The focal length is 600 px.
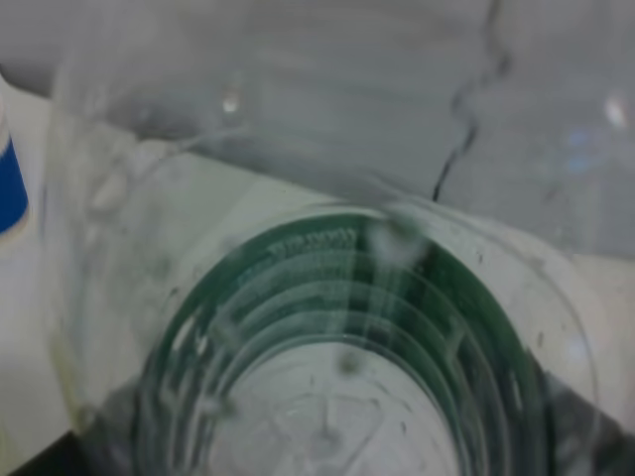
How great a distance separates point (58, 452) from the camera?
80mm

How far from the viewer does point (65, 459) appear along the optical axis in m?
0.080

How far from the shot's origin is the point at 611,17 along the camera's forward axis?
0.342m

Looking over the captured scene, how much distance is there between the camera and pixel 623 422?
333mm

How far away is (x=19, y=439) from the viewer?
0.309 metres
